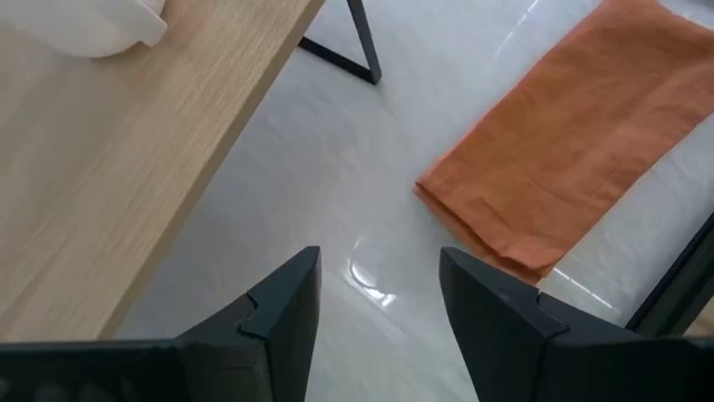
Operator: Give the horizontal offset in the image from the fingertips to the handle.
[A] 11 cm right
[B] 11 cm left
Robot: B
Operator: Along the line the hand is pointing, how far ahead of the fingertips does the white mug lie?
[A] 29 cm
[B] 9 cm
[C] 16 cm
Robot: B
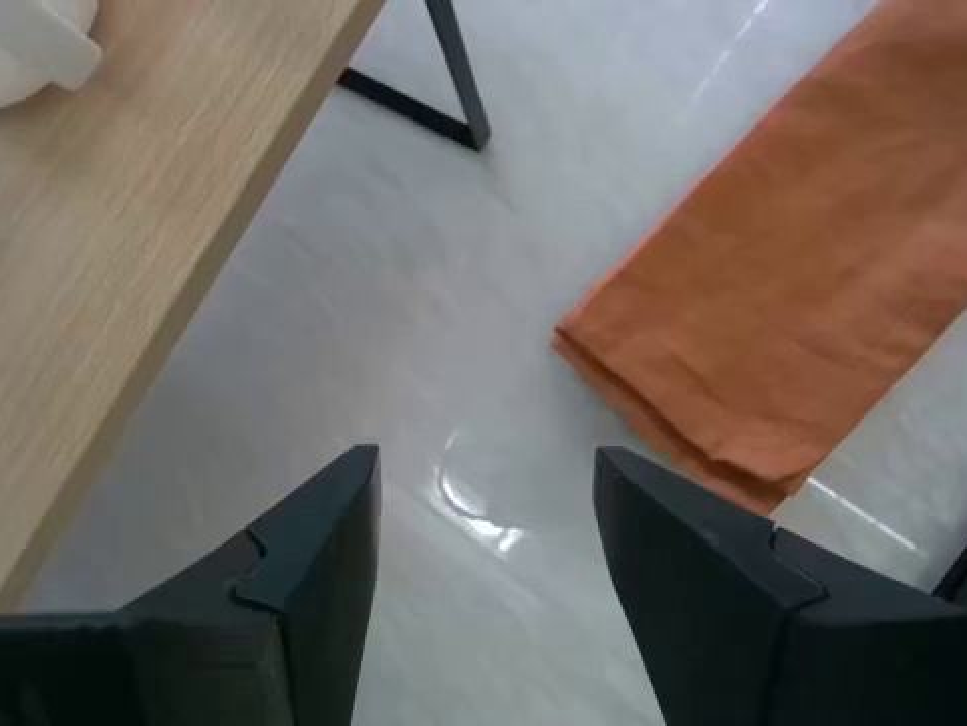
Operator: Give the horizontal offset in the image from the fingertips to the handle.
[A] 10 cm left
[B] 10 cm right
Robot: A
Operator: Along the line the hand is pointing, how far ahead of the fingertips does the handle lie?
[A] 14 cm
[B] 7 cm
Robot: B
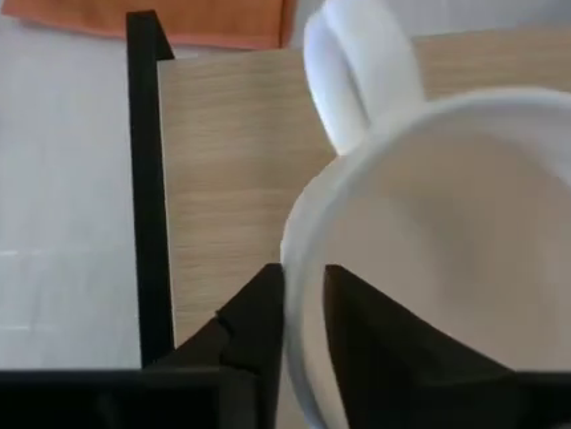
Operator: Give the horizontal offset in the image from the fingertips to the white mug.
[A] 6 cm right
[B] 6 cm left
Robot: A
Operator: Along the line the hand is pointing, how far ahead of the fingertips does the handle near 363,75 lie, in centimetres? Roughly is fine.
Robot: 2 cm.
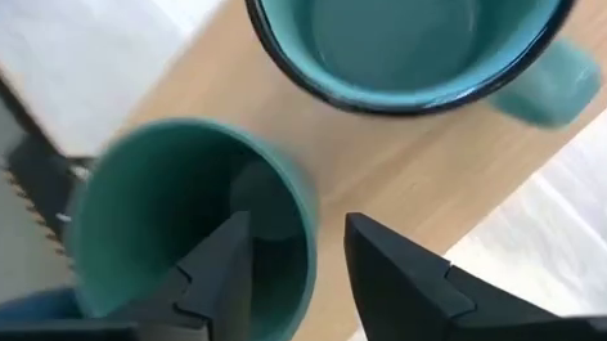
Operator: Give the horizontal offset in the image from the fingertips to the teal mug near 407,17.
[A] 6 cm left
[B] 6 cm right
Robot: B
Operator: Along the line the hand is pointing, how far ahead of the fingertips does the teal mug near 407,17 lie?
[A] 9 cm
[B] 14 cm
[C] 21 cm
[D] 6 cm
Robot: B
